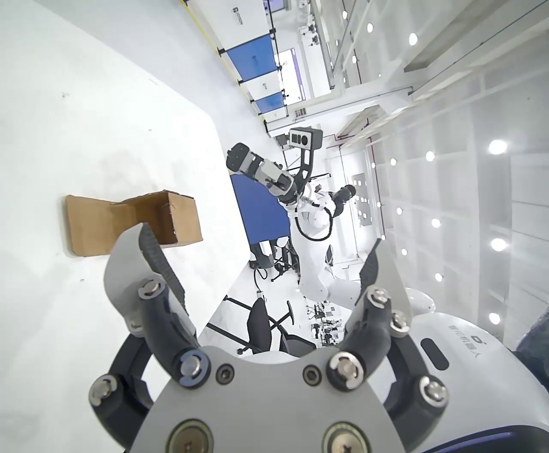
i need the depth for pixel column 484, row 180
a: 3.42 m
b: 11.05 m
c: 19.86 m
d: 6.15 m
a
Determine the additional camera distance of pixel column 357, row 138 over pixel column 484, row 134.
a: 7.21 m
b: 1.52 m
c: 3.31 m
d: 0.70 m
c
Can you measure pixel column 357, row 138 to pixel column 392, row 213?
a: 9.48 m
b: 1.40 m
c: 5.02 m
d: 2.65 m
d
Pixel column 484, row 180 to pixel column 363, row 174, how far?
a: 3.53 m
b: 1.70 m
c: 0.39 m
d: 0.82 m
a
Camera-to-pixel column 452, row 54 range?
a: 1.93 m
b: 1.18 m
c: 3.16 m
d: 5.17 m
c
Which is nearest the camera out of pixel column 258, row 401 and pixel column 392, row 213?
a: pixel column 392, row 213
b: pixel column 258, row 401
b
